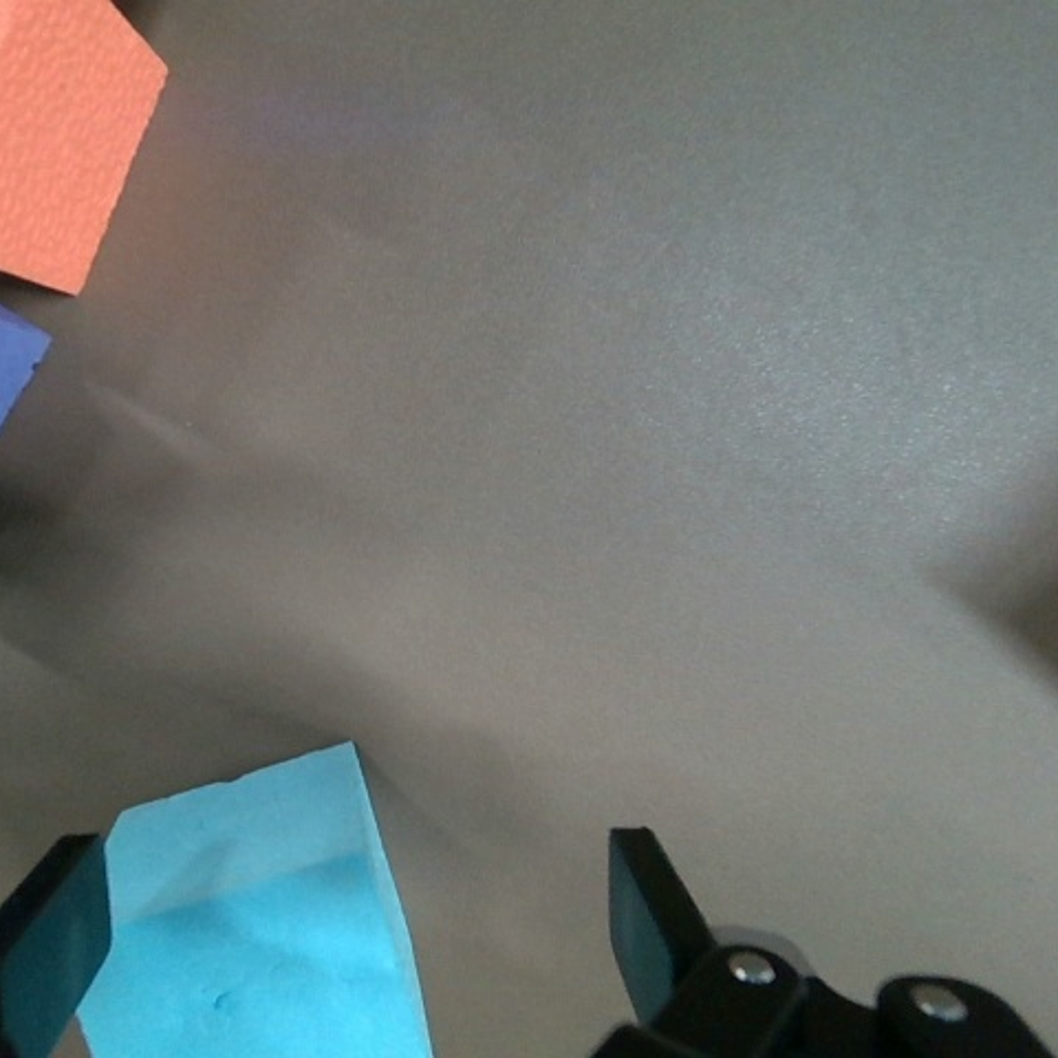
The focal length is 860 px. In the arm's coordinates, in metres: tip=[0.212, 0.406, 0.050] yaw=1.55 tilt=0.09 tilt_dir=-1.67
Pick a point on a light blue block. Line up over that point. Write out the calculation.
Light blue block: at (263, 942)
Spot straight below the gripper: (361, 842)
Error right in the image ≈ -0.018 m
Error up in the image ≈ -0.016 m
Image right, in the arm's axes = (cos(yaw), sin(yaw)) = (cos(1.55), sin(1.55)) = (0.021, 1.000)
Image up, in the arm's axes = (-sin(yaw), cos(yaw)) = (-1.000, 0.021)
Move = error right × image right + error up × image up = -0.018 × (0.021, 1.000) + (-0.016) × (-1.000, 0.021) = (0.016, -0.018) m
New position = tip + move = (0.212, 0.406) + (0.016, -0.018) = (0.228, 0.388) m
Length of the move = √(0.016² + (-0.018)²) = 0.024 m
Already lined up (within 0.02 m)? 0.024 ≥ 0.02, so no
